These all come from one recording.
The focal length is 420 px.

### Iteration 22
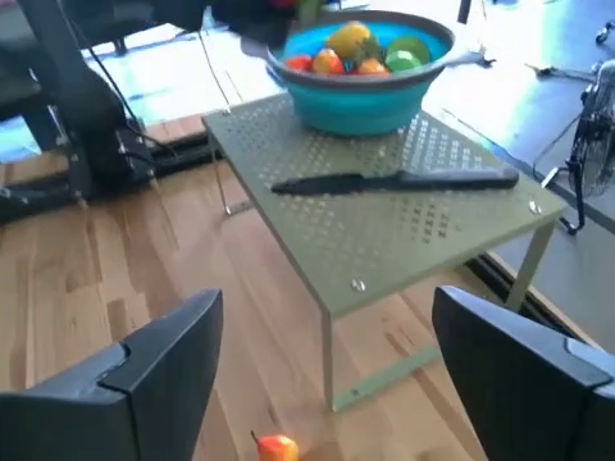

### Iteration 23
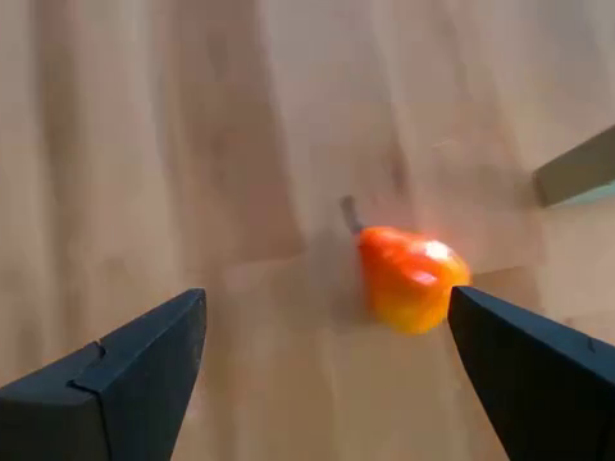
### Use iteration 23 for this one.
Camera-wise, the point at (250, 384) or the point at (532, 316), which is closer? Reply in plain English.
It's the point at (532, 316).

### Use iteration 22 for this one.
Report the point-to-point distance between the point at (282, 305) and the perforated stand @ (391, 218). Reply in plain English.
Roughly 183 millimeters.

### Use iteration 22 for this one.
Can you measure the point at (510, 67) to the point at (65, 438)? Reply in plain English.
They're about 3330 millimeters apart.

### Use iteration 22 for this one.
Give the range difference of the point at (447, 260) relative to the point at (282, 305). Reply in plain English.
My estimate is -157 millimeters.

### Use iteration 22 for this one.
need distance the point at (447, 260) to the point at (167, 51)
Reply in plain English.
My estimate is 3509 millimeters.

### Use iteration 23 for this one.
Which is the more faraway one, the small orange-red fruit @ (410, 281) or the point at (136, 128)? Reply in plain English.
The more distant is the point at (136, 128).

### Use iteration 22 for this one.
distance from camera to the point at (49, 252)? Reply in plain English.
About 543 millimeters.

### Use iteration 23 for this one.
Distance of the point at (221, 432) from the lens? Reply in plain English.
The point at (221, 432) sits about 137 millimeters away.

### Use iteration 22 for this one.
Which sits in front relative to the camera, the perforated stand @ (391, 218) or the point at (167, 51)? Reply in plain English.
Closer: the perforated stand @ (391, 218)

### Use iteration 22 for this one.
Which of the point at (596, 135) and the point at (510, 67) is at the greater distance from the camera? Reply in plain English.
The point at (510, 67) is further away.

